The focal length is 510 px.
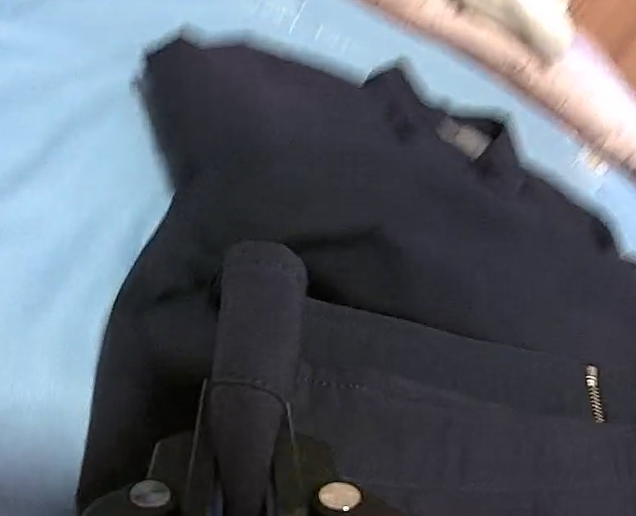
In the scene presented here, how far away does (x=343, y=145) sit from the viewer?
27.1 centimetres

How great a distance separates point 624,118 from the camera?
767 mm

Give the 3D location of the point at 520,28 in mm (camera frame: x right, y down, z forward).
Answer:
(298, -324, 635)

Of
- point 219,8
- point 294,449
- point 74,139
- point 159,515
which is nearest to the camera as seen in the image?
point 159,515

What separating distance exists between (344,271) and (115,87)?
0.190 meters

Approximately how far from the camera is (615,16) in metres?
1.252

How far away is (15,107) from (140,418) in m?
0.196

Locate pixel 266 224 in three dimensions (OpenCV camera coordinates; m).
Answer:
(-0.022, -0.015, 0.222)

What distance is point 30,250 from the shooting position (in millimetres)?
200

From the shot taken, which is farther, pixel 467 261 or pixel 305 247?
pixel 467 261

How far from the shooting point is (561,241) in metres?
0.361

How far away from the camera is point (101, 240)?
22.2 centimetres

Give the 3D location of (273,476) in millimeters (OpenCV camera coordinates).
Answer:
(-7, 40, 86)

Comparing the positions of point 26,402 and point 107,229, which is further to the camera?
point 107,229

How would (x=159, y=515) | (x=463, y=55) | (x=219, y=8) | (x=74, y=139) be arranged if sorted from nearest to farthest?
1. (x=159, y=515)
2. (x=74, y=139)
3. (x=219, y=8)
4. (x=463, y=55)

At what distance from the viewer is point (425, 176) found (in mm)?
304

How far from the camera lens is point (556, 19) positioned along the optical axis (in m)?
0.620

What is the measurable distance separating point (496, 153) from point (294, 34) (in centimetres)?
22.1

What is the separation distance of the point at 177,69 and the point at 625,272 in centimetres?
39.6

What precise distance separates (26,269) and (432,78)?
1.590 feet

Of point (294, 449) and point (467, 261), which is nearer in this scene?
point (294, 449)

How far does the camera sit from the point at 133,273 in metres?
0.206

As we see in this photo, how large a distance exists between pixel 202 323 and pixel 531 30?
66.3 centimetres
